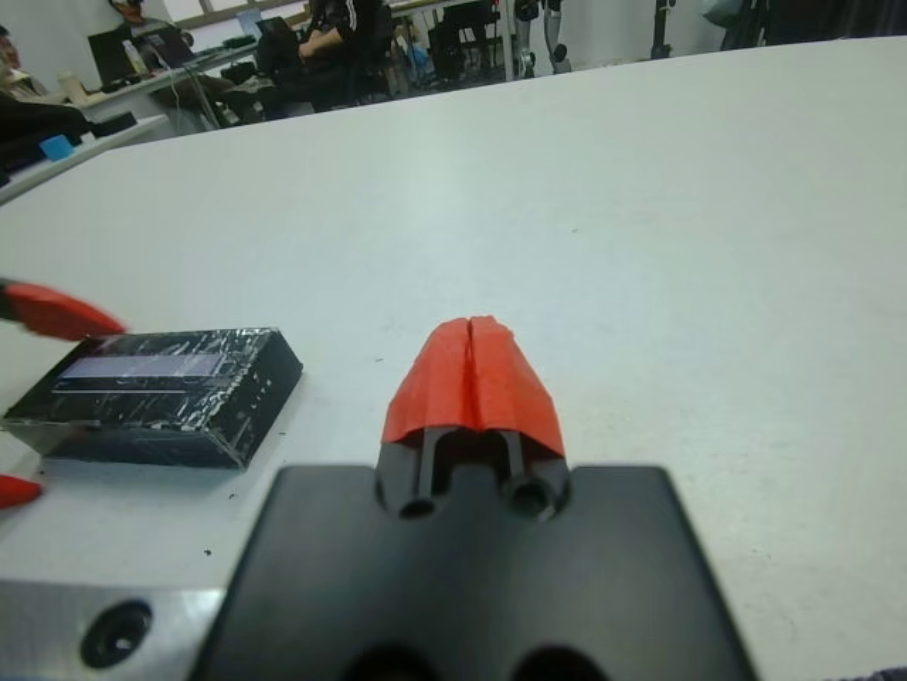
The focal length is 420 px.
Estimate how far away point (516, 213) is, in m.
0.269
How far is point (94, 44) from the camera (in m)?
1.682
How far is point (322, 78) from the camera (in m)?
2.039
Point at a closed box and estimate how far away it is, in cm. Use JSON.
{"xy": [160, 395], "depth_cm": 15.8}
